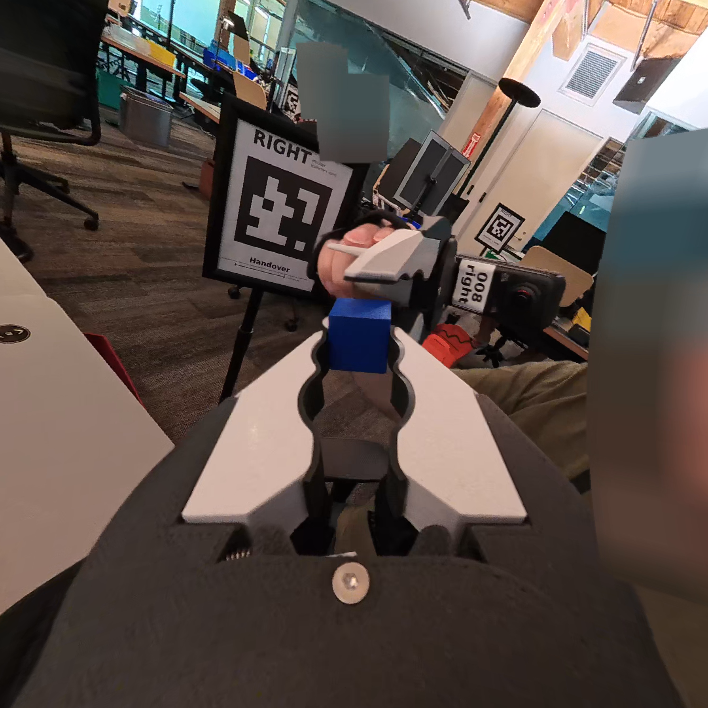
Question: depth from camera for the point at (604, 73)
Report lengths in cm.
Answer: About 404.0 centimetres.

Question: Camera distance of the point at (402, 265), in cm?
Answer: About 15.9 centimetres from the camera.

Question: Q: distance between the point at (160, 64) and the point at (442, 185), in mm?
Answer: Approximately 3307 millimetres.

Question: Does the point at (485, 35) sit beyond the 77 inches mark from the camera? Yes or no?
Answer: yes

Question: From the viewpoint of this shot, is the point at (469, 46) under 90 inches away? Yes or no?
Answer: no

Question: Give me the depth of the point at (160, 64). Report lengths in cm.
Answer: 308.8 centimetres, roughly.

